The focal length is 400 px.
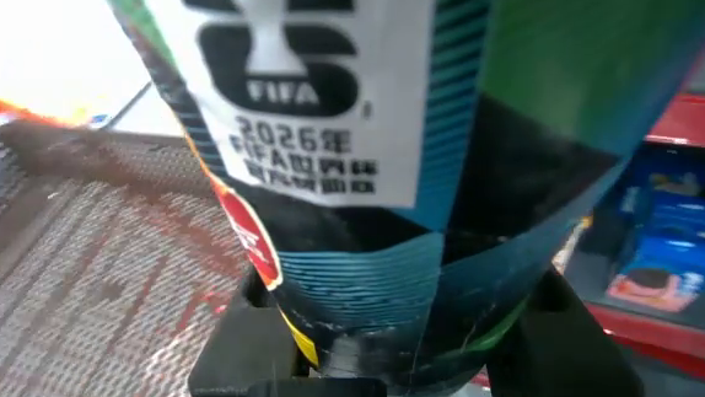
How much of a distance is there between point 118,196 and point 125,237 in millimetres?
64

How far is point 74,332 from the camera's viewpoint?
433mm

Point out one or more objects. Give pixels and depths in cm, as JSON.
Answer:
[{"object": "canister", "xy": [376, 275], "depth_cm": 5.5}, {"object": "white label", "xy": [297, 105], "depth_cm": 3.9}]

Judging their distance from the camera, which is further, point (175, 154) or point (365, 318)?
point (175, 154)

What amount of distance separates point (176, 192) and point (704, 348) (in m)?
0.824

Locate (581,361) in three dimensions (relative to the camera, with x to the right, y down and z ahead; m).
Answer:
(0.042, 0.030, 0.073)

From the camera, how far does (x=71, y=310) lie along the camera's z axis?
1.466 feet

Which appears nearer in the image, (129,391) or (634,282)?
(129,391)

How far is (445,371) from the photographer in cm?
7.7

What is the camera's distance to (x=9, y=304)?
459mm

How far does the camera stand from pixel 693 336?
0.617m

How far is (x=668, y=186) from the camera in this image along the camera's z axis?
2.081 ft

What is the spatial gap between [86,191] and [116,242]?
99mm

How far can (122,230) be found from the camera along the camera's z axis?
49.4cm

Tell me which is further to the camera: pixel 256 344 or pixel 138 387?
pixel 138 387

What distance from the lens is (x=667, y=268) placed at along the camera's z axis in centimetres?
57.3

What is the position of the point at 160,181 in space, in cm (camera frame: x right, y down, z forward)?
(-24.5, -2.2, 52.3)

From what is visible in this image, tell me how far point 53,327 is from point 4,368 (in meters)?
0.054
